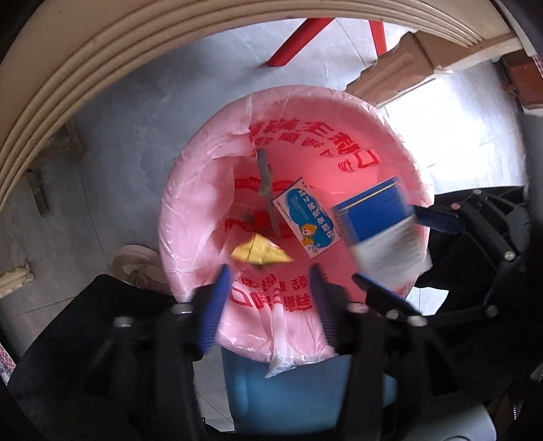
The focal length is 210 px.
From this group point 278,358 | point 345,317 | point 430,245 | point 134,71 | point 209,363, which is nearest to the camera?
point 345,317

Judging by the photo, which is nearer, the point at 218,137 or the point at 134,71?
the point at 218,137

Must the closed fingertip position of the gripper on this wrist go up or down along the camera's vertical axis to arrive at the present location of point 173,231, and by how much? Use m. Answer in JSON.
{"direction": "up", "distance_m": 0.025}

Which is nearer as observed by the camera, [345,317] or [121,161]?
[345,317]

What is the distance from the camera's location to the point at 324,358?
0.572 ft

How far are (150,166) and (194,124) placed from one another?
0.129 meters

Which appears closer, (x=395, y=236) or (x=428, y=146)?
(x=395, y=236)

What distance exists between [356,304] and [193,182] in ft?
0.472

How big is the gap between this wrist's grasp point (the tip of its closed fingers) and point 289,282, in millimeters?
179

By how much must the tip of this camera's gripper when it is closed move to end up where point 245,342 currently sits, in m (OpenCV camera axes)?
(-0.024, 0.081, 0.038)

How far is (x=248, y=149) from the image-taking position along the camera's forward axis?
0.201 m

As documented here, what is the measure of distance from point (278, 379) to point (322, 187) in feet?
1.001

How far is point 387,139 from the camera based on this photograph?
165mm

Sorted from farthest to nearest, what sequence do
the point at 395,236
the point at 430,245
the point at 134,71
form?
1. the point at 134,71
2. the point at 430,245
3. the point at 395,236

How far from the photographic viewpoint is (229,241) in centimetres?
30.2

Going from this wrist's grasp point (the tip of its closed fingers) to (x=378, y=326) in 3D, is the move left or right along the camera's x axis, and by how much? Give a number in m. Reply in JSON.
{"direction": "right", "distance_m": 0.040}

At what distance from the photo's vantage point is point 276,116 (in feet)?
0.552

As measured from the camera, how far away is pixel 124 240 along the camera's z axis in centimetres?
39.0

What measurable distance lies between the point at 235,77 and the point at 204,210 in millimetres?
348

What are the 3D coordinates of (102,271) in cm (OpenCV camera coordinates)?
(-43.1, 13.6, 38.9)

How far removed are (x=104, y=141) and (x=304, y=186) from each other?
46.9 centimetres

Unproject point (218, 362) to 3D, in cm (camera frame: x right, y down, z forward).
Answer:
(-14.4, 38.7, 45.1)

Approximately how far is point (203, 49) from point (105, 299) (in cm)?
53.7

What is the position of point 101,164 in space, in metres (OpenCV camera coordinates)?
(-0.402, -0.127, 0.359)

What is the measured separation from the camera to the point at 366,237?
138 mm

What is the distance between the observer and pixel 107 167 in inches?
14.29

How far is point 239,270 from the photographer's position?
0.275 m
